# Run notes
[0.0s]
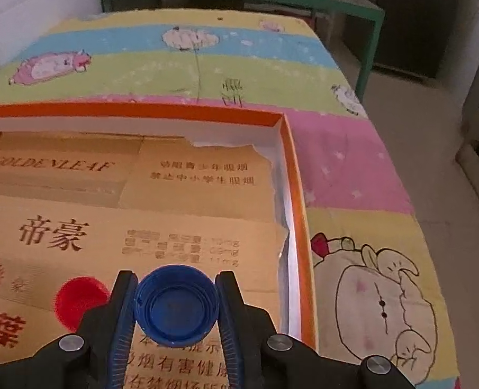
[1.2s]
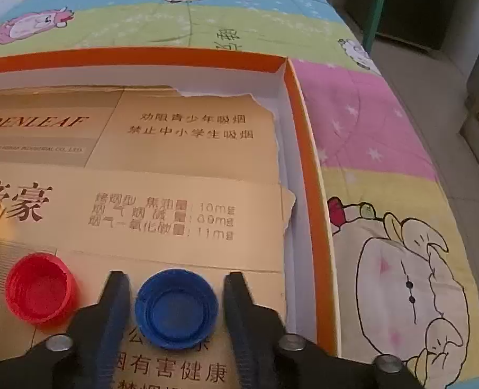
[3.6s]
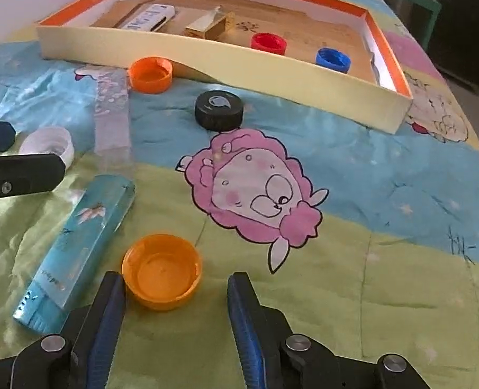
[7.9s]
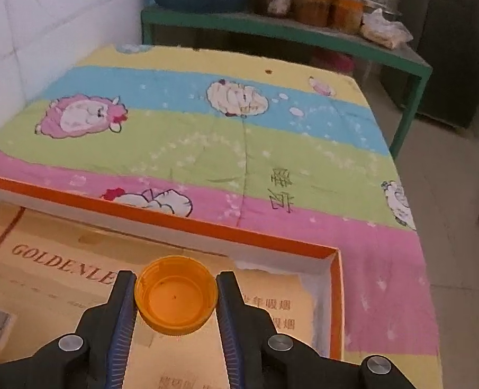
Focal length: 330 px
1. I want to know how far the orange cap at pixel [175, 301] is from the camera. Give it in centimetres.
11.6 cm
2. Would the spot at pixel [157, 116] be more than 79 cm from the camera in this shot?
No
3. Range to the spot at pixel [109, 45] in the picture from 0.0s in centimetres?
41.2 cm
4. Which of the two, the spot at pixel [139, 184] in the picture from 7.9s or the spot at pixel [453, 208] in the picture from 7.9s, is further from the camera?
The spot at pixel [453, 208] in the picture from 7.9s
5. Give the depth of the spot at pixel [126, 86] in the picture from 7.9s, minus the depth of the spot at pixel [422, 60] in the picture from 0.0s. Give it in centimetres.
-129.4 cm
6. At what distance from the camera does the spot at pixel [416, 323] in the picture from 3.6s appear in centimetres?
13.1 cm
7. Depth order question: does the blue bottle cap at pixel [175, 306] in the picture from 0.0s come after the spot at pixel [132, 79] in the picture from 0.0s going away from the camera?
No
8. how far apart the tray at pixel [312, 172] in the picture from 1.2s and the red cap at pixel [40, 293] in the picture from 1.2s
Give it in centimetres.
12.7 cm
